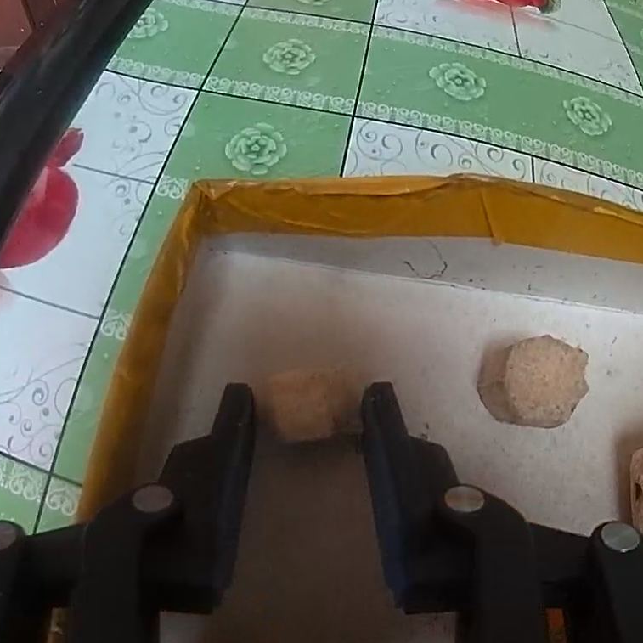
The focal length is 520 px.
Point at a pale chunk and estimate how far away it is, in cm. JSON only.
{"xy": [305, 401], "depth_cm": 11.6}
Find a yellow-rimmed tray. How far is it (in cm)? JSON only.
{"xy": [483, 196], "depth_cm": 11.6}
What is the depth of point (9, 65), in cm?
20.2
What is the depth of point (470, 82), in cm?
19.6
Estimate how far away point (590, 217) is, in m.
0.115
